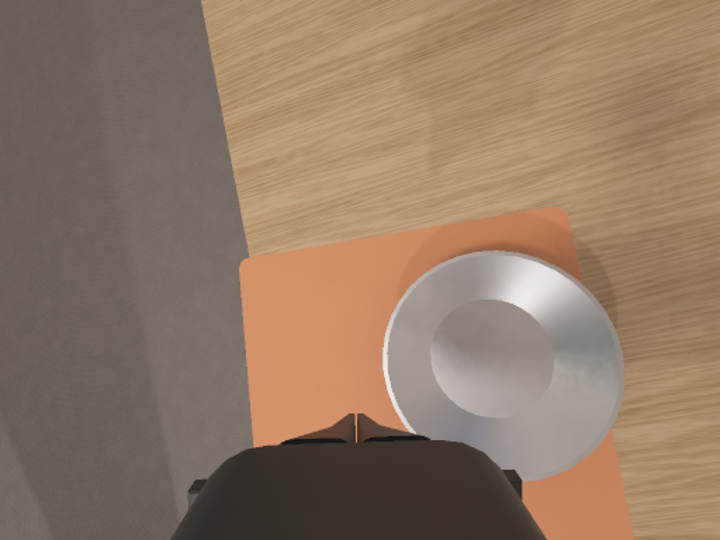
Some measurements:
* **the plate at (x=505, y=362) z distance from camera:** 24.2 cm.
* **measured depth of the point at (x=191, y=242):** 110.9 cm.
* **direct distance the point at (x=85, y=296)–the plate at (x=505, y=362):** 144.0 cm.
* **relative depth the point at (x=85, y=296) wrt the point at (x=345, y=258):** 90.8 cm.
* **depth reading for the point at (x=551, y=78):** 25.6 cm.
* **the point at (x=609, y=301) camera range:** 23.4 cm.
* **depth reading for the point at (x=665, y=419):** 22.1 cm.
